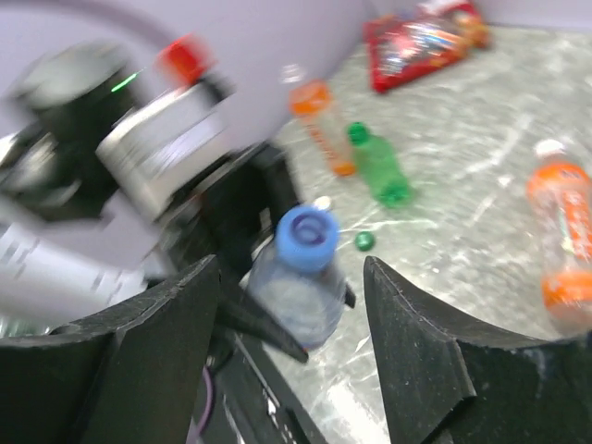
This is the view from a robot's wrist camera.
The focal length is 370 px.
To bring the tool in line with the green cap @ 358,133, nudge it right.
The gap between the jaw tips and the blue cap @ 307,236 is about 3.5 centimetres.
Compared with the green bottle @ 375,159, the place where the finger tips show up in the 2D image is lower.
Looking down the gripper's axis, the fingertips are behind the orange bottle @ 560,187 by 20.6 centimetres.
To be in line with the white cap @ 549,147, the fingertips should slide 31.1 centimetres right.
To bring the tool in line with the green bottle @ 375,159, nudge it right.
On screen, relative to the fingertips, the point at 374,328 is lower.
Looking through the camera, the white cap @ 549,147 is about 44.9 centimetres away.
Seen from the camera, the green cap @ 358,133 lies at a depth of 48.0 centimetres.
